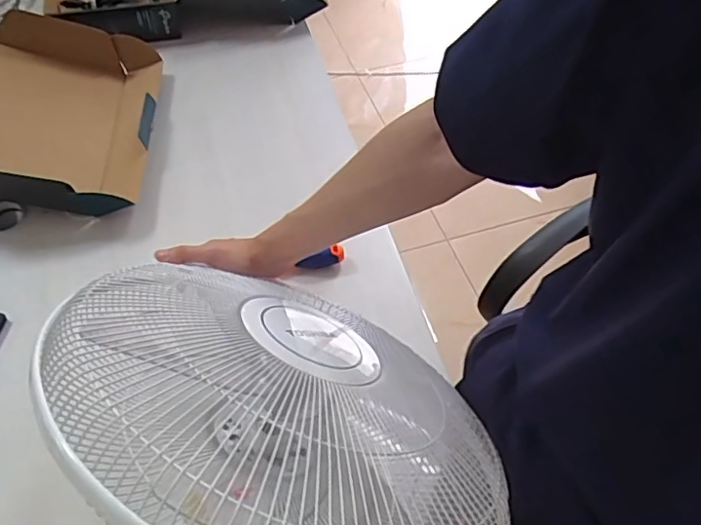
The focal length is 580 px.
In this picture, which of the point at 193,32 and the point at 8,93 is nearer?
the point at 8,93

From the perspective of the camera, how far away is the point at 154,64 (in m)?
0.962

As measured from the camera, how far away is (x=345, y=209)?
1.750 feet

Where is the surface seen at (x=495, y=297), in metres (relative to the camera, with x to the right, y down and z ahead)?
(0.240, 0.058, 0.988)

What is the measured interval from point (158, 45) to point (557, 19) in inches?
32.96

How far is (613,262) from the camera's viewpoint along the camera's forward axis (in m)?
0.372

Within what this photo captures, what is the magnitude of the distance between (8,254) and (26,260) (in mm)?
26

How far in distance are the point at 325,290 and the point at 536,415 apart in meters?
0.414

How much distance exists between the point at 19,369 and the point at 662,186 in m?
0.714

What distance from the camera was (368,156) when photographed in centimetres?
50.7

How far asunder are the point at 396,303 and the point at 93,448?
46.3 centimetres

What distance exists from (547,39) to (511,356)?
0.936ft

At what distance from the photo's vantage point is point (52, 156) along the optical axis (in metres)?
0.916

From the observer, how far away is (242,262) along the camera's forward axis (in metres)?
0.624

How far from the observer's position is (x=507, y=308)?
990 mm

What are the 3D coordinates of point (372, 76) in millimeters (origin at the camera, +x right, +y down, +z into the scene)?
(78, -677, 2084)

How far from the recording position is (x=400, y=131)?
1.583 ft

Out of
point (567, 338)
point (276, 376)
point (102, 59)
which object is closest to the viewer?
point (567, 338)

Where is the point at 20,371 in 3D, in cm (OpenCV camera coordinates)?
(-41.4, 13.7, 69.4)

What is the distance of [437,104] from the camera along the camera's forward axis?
445 millimetres

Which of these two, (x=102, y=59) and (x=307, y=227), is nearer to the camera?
(x=307, y=227)

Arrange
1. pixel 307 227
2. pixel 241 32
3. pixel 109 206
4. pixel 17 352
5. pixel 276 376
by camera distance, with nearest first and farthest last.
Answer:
pixel 276 376, pixel 307 227, pixel 17 352, pixel 109 206, pixel 241 32
